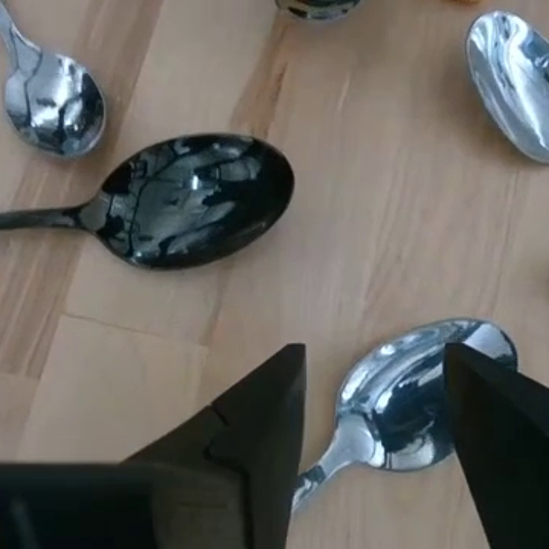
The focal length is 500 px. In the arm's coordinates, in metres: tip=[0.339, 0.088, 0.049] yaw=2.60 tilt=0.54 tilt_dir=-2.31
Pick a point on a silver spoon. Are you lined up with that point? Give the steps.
Silver spoon: pixel (392, 436)
Going straight down, the gripper lands at: (338, 361)
Error right in the picture ≈ 0.015 m
Error up in the picture ≈ -0.023 m
Picture right, in the arm's axes = (cos(yaw), sin(yaw)) = (cos(2.60), sin(2.60)) = (-0.857, 0.516)
Picture up, in the arm's axes = (-sin(yaw), cos(yaw)) = (-0.516, -0.857)
Move = error right * picture right + error up * picture up = 0.015 * (-0.857, 0.516) + (-0.023) * (-0.516, -0.857) = (-0.001, 0.027) m
New position = tip + move = (0.339, 0.088) + (-0.001, 0.027) = (0.338, 0.115) m
Distance to move = sqrt((-0.001)^2 + 0.027^2) = 0.027 m
Lined up (within 0.02 m)? 0.027 >= 0.02, so no
